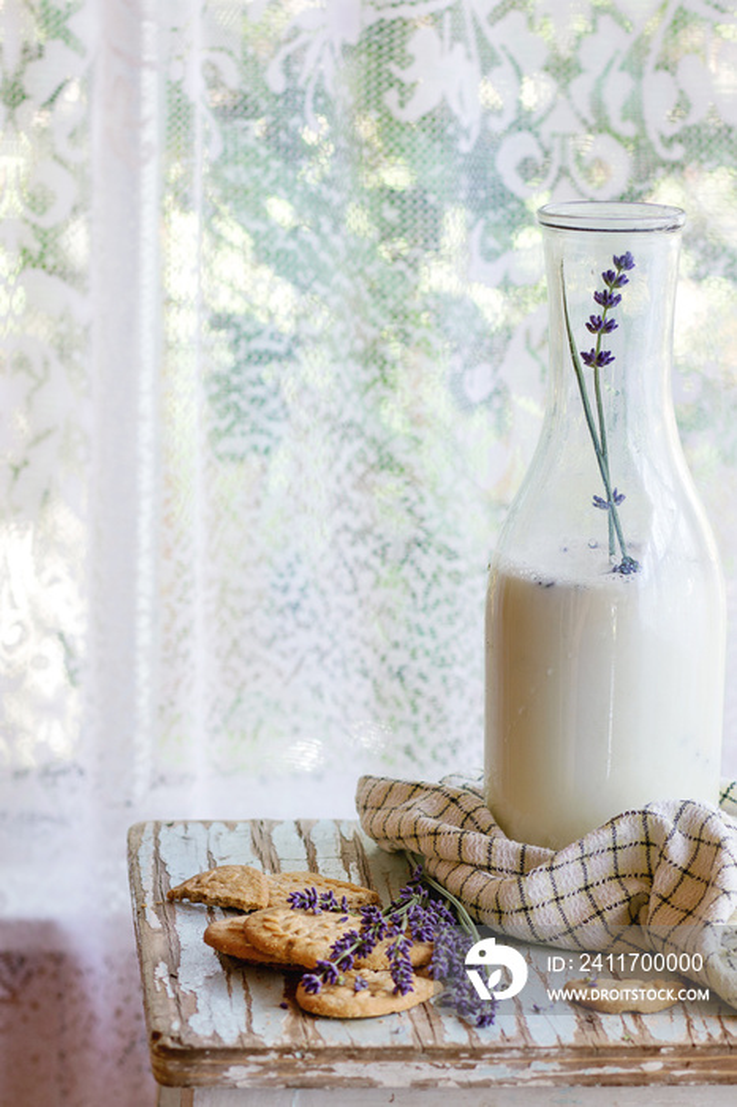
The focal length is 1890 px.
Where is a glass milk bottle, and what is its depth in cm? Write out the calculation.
Location: (604, 554)
Edges: (590, 829), (619, 207)
Size in pixels = sqrt((619 - 590)**2 + (829 - 207)**2) = 623 px
True size ~ 26.0 cm
Depth = focal length * true size / size in pixels = 1890 * 26.0 / 623 = 78.9 cm
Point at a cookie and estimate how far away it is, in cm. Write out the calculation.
Location: (315, 938)
Edges: (244, 927), (430, 955)
Size in pixels = sqrt((430 - 244)**2 + (955 - 927)**2) = 188 px
True size ~ 7.4 cm
Depth = focal length * true size / size in pixels = 1890 * 7.4 / 188 = 74.4 cm
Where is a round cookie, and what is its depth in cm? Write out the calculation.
Location: (366, 997)
Edges: (298, 1001), (438, 989)
Size in pixels = sqrt((438 - 298)**2 + (1001 - 989)**2) = 141 px
True size ~ 5.3 cm
Depth = focal length * true size / size in pixels = 1890 * 5.3 / 141 = 71.0 cm
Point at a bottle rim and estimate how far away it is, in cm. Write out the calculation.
Location: (611, 217)
Edges: (538, 215), (685, 219)
Size in pixels = sqrt((685 - 538)**2 + (219 - 215)**2) = 147 px
True size ~ 6.1 cm
Depth = focal length * true size / size in pixels = 1890 * 6.1 / 147 = 78.4 cm
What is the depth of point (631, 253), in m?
0.780
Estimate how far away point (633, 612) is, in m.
0.775
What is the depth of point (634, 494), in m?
0.786
